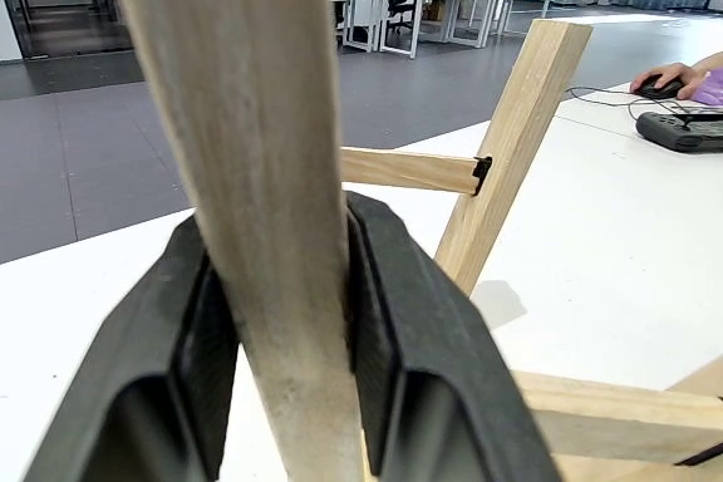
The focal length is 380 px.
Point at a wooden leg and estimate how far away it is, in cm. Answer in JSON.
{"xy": [554, 48], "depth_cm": 17.1}
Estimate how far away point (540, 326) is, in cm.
31.4
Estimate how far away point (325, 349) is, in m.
0.07
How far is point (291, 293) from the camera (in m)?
0.07
